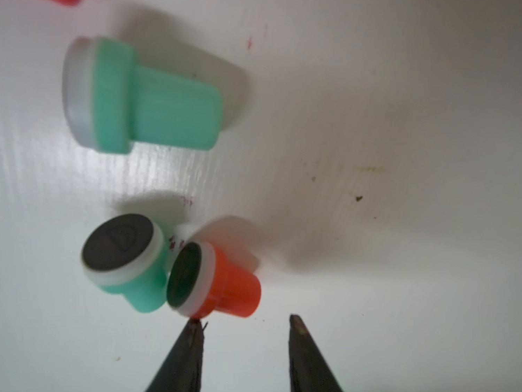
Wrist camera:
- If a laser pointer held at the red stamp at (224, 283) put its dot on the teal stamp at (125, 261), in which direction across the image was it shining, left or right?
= left
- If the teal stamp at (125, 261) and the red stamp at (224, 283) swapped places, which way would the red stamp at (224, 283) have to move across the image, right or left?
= left
